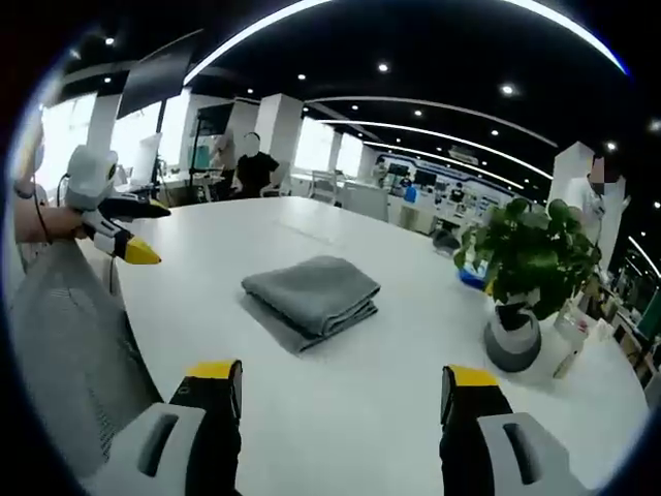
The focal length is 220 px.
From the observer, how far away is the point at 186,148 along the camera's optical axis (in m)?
2.89

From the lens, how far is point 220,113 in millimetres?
1512

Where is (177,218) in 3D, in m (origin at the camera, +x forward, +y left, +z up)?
(0.654, 0.615, 0.165)

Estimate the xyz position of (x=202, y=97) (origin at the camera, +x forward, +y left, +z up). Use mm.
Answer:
(2690, 2626, 3178)

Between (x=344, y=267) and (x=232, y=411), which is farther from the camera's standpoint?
(x=344, y=267)

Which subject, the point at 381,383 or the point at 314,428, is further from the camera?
the point at 381,383

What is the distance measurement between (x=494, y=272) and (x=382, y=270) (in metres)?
0.29

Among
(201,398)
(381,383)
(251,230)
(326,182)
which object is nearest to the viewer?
(201,398)

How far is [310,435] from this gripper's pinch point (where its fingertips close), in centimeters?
12.6

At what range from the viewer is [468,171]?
4879 mm

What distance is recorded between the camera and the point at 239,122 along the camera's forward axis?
11.586 ft

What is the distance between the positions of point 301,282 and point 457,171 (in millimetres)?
6276

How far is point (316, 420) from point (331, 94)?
506.8 centimetres

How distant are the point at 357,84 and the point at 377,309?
444.2 centimetres

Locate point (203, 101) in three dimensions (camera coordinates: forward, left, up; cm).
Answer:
(275.6, 261.1, 310.4)

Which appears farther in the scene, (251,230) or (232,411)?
(251,230)

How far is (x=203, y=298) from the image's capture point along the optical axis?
31.8 cm

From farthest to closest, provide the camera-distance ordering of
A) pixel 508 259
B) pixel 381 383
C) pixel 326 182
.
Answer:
1. pixel 326 182
2. pixel 508 259
3. pixel 381 383

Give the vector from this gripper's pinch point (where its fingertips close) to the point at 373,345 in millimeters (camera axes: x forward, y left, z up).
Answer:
(179, -41, -70)

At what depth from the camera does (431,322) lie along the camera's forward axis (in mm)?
387

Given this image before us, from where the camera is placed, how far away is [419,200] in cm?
327.3

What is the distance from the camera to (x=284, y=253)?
0.55 m

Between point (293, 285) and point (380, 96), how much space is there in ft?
15.47

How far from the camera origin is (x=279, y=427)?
163 millimetres

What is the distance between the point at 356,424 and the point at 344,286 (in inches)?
9.25

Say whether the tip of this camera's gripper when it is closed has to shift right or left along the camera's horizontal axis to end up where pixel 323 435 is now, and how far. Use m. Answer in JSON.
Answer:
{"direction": "left", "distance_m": 0.026}

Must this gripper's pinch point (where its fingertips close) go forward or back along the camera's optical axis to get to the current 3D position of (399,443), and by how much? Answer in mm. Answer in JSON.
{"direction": "forward", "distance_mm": 34}
